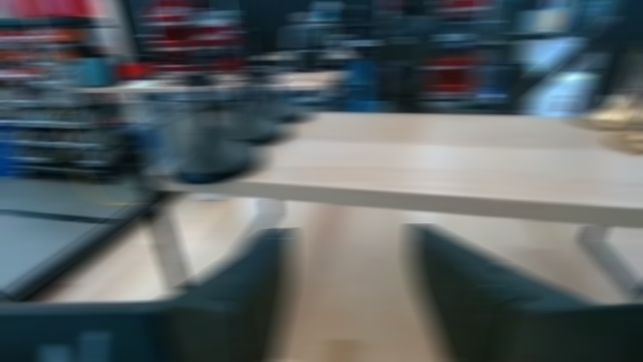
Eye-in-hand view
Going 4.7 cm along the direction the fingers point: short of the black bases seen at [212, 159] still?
yes

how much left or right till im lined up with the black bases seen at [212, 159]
8.5 cm left to line up with the black bases seen at [212, 159].

